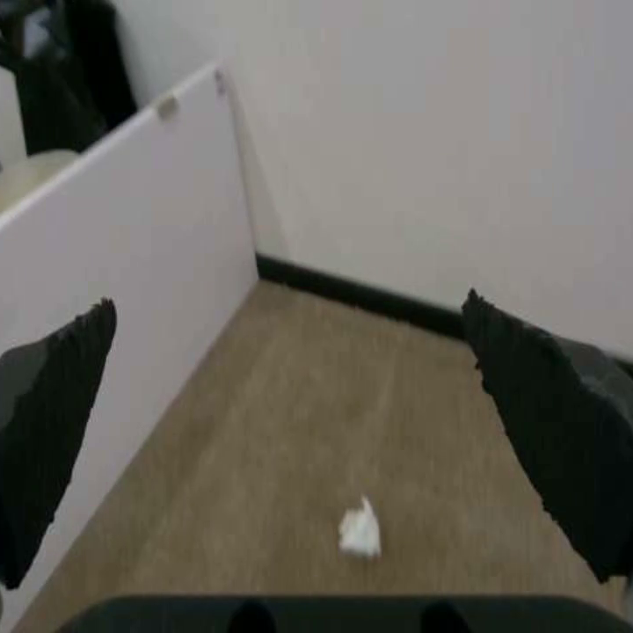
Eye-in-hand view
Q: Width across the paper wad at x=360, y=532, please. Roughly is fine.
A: 6 centimeters
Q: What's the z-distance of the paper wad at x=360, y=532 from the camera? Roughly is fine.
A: 61 centimeters
